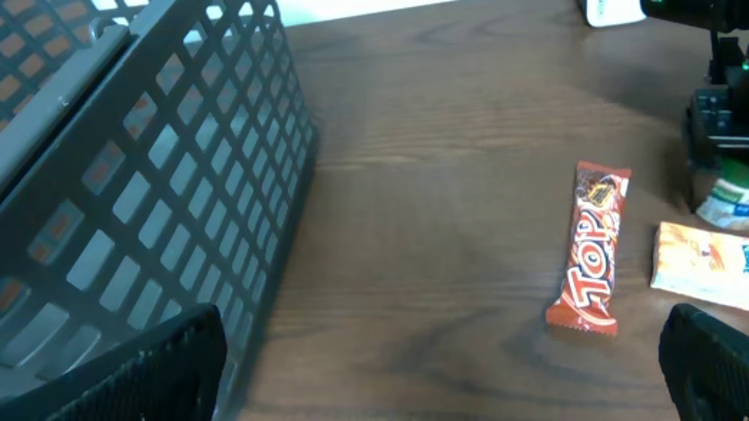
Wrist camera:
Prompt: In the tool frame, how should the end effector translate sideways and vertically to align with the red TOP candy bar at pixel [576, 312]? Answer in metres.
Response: 0.108 to the right / 0.193 down

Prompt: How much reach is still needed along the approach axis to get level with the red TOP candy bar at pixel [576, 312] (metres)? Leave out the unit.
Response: 0.204

